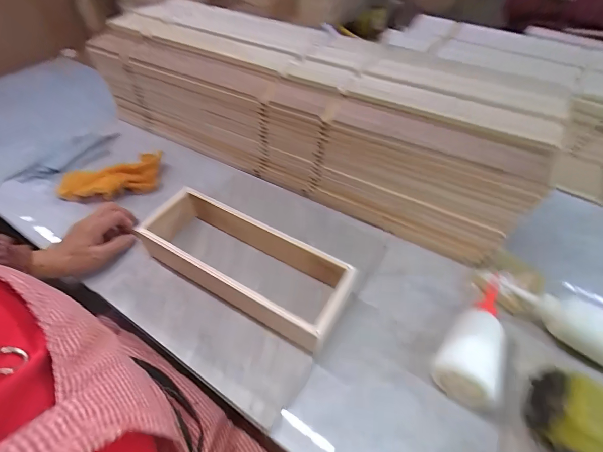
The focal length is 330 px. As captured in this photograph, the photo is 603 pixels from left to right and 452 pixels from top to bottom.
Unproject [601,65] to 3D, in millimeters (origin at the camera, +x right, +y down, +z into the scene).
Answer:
(643, -345, 697)

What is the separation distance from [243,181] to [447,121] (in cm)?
37.3

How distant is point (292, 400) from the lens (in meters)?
0.359

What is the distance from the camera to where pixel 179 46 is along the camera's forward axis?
1.883ft

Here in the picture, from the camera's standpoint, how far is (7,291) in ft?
0.710

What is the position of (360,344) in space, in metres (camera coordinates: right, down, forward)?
(0.074, 0.148, 0.406)

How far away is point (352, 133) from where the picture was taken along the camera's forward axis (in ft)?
1.416

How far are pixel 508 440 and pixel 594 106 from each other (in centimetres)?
60.1

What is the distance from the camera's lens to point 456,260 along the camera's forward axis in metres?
0.494

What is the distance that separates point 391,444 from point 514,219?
0.302 m

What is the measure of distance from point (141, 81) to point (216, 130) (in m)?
0.165

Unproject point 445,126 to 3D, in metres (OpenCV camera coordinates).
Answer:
(0.185, -0.129, 0.417)

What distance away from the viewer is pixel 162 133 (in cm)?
66.7

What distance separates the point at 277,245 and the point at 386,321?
178 mm

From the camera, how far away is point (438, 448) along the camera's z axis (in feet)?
1.123

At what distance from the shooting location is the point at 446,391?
1.206 feet

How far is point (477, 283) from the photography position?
0.466 meters

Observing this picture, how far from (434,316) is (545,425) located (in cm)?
15.0

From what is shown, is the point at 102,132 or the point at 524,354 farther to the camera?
the point at 102,132

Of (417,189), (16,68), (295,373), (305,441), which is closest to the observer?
(305,441)

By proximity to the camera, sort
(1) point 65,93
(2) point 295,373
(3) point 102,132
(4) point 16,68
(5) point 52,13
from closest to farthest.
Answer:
1. (2) point 295,373
2. (3) point 102,132
3. (1) point 65,93
4. (5) point 52,13
5. (4) point 16,68

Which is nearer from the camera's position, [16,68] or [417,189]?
[417,189]

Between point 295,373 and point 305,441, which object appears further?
point 295,373
